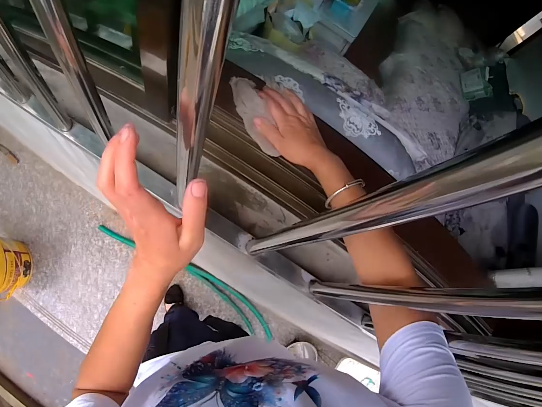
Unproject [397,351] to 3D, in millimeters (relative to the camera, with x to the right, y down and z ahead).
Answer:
(139, 148, 263)

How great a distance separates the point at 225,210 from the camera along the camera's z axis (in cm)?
47.5

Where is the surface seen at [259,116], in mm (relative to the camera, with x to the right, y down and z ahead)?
(-15, -140, 464)

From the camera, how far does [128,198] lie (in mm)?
204

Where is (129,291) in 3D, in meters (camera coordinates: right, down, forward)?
(-0.144, 0.090, 0.271)

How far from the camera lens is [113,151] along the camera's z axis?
19.6 cm

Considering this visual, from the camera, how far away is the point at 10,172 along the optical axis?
48.17 inches

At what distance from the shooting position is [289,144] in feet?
1.469

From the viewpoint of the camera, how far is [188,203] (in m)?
0.235

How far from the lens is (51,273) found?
1.161 meters

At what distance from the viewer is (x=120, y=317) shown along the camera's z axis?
269 mm

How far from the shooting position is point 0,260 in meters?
0.821
